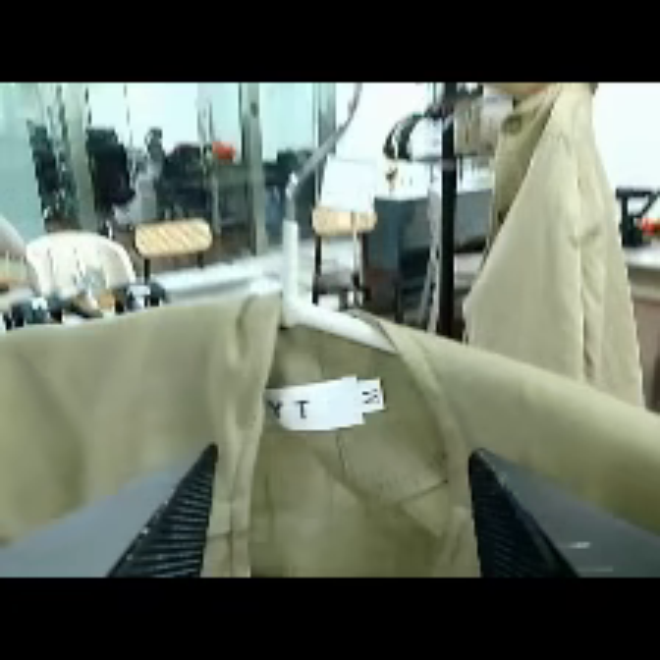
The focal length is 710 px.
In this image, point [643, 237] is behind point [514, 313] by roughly 1585 mm.
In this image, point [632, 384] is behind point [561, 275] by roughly 143 mm.
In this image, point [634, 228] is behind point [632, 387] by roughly 1476 mm.
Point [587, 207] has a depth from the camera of 873 mm.
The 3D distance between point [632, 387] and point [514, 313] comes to 229 mm.
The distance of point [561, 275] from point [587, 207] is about 95 mm.
